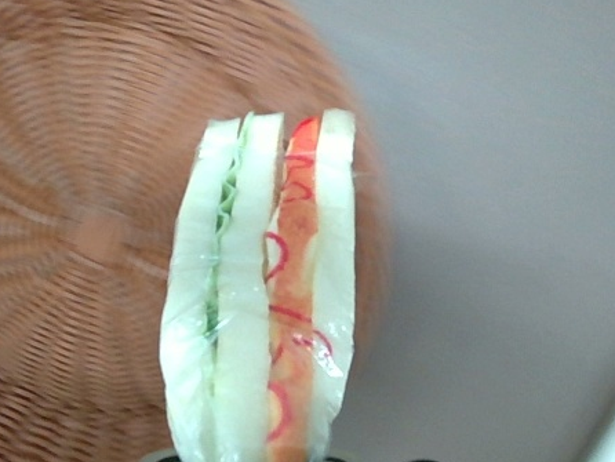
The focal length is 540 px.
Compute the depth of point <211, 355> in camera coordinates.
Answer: 11.0 centimetres.
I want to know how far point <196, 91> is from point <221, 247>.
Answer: 17.2 centimetres.
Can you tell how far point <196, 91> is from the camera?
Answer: 27.3 centimetres.
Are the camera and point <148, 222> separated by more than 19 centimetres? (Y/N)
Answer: Y.
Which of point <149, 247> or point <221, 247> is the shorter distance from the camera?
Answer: Point <221, 247>.
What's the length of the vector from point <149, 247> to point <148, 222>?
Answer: 1.4 centimetres.
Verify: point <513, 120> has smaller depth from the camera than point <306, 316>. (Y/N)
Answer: N.
